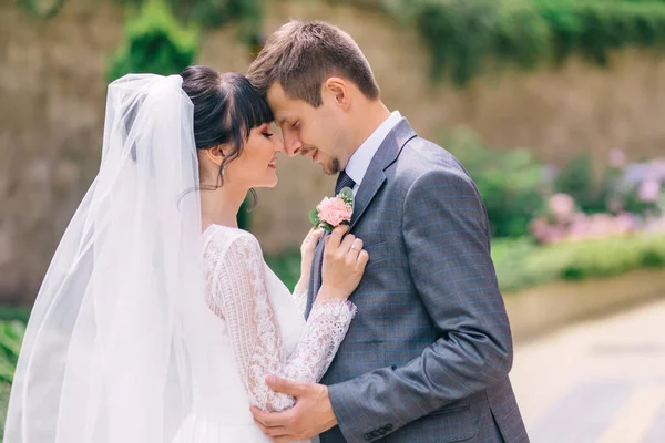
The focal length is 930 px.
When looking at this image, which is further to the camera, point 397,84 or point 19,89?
point 397,84

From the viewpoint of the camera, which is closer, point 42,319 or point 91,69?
point 42,319

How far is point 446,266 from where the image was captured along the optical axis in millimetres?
2203

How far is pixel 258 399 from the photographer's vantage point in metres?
2.40

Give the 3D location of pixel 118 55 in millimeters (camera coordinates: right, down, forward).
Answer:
(-1780, -1375, 7688)

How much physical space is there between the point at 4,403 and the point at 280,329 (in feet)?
7.33

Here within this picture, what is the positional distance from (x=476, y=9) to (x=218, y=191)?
10.5m

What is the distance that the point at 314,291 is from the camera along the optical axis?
2607 mm

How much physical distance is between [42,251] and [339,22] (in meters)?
4.58

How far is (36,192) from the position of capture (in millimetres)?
9398

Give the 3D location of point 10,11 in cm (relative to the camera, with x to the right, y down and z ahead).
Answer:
(-319, -208, 917)

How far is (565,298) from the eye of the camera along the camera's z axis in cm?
916

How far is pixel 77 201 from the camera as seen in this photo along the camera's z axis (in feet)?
31.5

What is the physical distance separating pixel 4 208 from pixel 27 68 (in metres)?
1.43

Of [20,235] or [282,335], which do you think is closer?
[282,335]

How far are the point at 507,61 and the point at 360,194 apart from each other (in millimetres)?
11879

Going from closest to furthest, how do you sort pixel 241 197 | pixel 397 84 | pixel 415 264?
pixel 415 264, pixel 241 197, pixel 397 84

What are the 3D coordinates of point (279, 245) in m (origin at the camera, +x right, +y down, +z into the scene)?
(-0.62, 0.28, 10.94)

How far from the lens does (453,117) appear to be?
44.0 ft

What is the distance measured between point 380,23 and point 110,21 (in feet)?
12.6

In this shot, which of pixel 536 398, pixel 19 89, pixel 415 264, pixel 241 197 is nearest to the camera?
pixel 415 264

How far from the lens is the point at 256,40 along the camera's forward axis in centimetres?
950

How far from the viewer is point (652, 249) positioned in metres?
10.2
